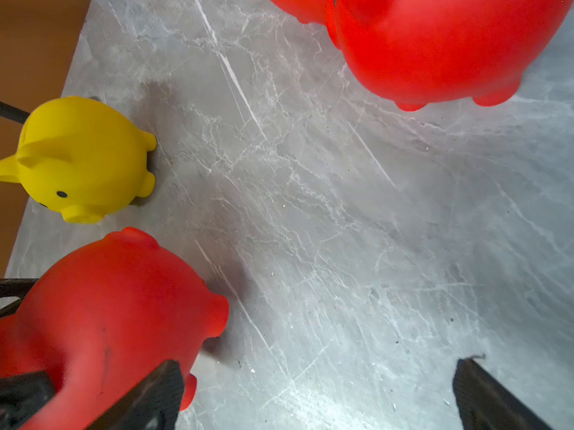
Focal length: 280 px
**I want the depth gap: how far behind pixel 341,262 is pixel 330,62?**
Along the optical axis, pixel 330,62 lies beyond pixel 341,262 by 40 millimeters.

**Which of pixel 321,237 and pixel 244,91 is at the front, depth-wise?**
Of pixel 321,237 and pixel 244,91, the camera is closer to pixel 321,237.

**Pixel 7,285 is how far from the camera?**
The camera sees pixel 7,285 at a depth of 191 millimeters.

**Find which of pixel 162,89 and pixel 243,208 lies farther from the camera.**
Between pixel 243,208 and pixel 162,89, the one that lies farther from the camera is pixel 162,89.

